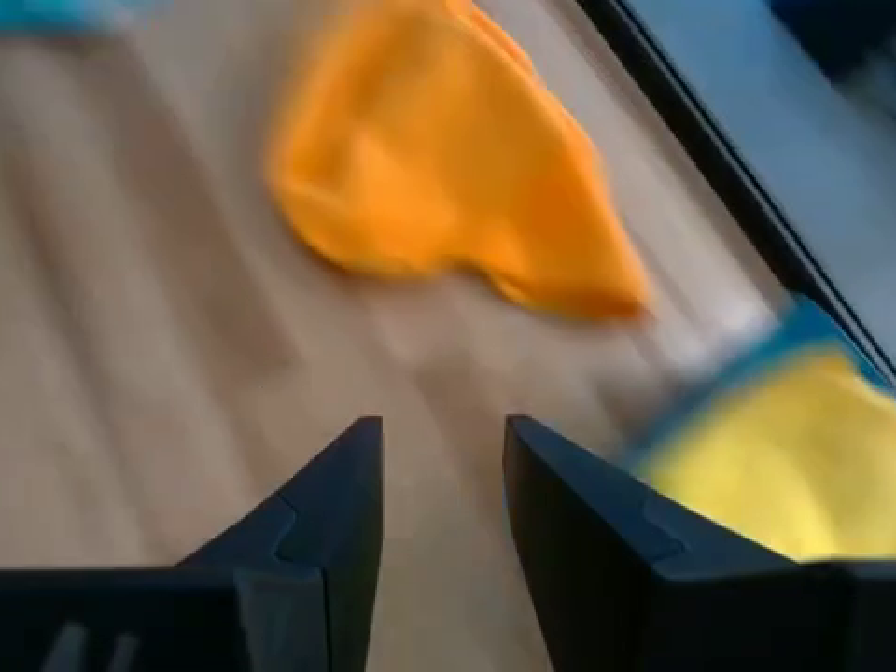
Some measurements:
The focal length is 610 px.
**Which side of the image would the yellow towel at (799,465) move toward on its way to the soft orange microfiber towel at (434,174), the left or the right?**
left

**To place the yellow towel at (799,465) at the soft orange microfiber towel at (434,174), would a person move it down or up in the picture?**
up

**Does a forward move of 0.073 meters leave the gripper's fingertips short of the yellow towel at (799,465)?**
yes

